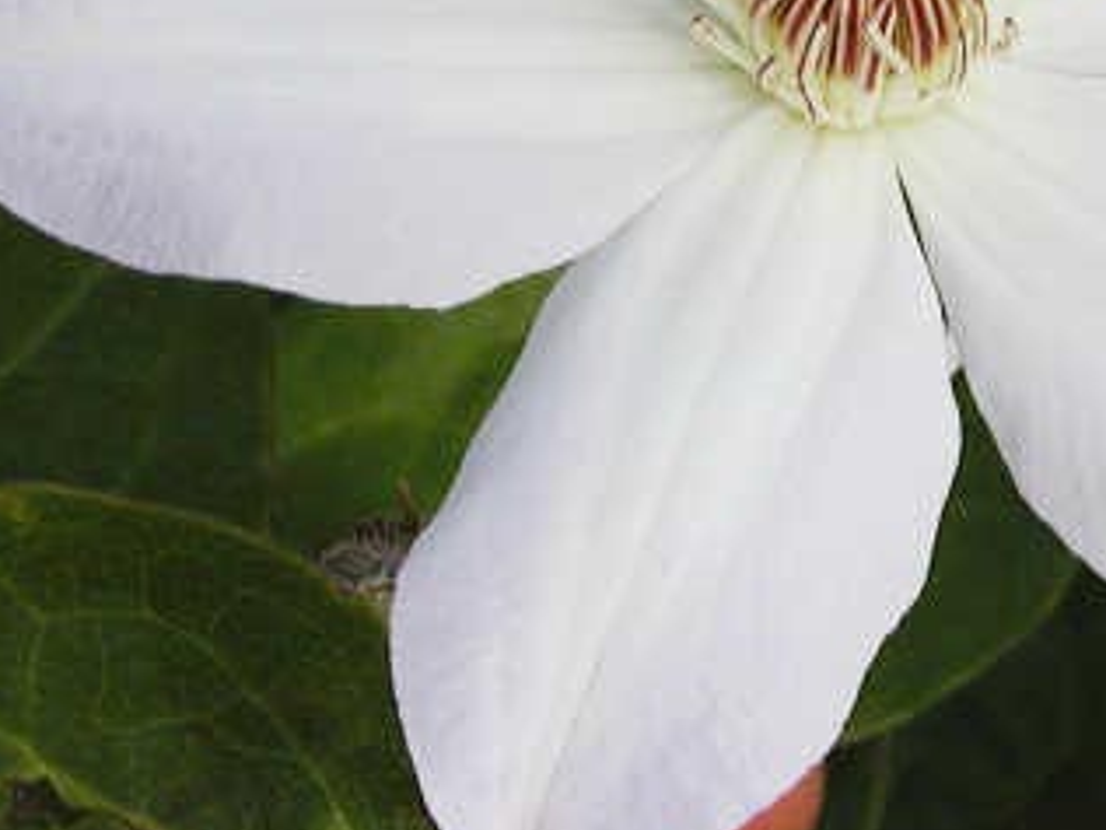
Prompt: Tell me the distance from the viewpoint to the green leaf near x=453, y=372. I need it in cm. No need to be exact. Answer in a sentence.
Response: In camera coordinates, the green leaf near x=453, y=372 has a depth of 44 cm.

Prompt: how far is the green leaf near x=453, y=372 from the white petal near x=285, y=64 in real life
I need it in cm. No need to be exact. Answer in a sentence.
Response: From the white petal near x=285, y=64 to the green leaf near x=453, y=372 it is 7 cm.

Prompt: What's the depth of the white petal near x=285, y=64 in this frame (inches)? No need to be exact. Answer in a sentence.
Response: The white petal near x=285, y=64 has a depth from the camera of 15 in.

